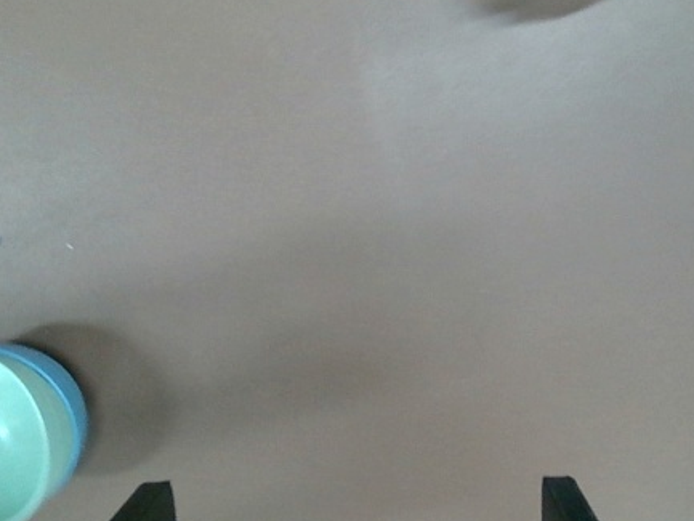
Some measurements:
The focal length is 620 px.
* **lens-to-point (95, 32) distance:** 48.0 cm.
* **point (156, 468) to point (289, 61) depth separation:** 7.9 cm.
* **more distant of point (260, 404) / point (681, 138):** Point (260, 404).
* **point (68, 215) depth estimate:** 51.3 cm.
* **Euclidean distance point (207, 271) to point (260, 404):** 12.0 cm.
* **point (207, 271) depth from viewpoint:** 51.0 cm.
